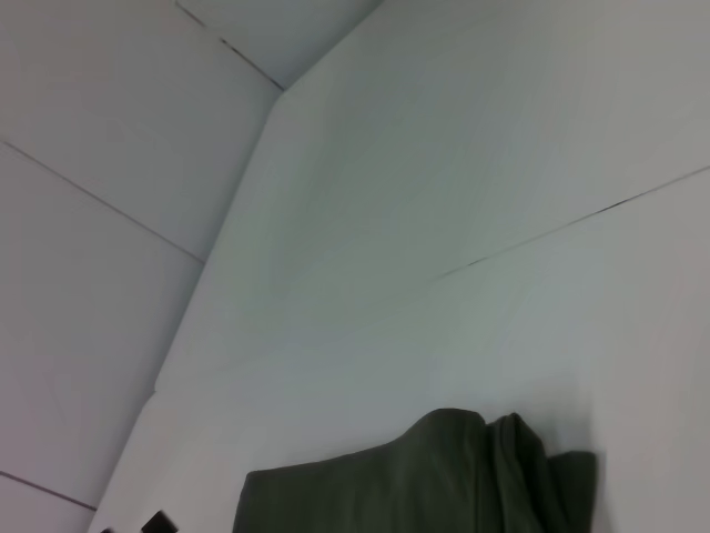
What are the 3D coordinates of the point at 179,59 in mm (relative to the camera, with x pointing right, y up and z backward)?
(-296, 341, -1102)

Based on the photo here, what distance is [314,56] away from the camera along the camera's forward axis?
1.112m

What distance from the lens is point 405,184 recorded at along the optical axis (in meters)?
0.632

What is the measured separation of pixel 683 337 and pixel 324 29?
2.852 ft

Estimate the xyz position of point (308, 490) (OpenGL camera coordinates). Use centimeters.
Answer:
(-3.7, -15.8, -48.1)

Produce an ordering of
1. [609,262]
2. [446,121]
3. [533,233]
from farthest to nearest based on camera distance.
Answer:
1. [446,121]
2. [533,233]
3. [609,262]

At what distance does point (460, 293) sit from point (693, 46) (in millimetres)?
213

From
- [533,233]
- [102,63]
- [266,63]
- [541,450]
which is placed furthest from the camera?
[266,63]

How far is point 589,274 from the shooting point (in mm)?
387

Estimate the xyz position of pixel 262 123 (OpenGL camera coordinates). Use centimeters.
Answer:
(-17.3, 25.4, -117.7)

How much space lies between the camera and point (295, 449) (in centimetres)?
54.0

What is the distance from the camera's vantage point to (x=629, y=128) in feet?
1.401

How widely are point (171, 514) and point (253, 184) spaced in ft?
1.752

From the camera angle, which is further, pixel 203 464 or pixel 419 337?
pixel 203 464

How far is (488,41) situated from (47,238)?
63.2 centimetres

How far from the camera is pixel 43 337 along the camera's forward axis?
0.885 meters

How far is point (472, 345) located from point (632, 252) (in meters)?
0.116

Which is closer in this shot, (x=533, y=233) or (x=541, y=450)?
(x=541, y=450)

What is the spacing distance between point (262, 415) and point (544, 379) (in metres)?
0.326

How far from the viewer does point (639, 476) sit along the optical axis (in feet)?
0.984

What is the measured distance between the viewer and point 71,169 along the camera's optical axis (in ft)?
3.143

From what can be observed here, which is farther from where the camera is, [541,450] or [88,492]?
[88,492]

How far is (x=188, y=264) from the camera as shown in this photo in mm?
1039
